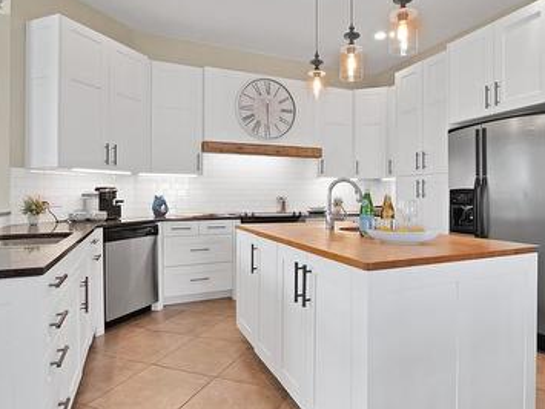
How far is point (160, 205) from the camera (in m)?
3.898
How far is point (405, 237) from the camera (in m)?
1.702
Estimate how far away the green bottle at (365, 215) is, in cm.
201.8
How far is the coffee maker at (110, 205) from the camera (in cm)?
342.8
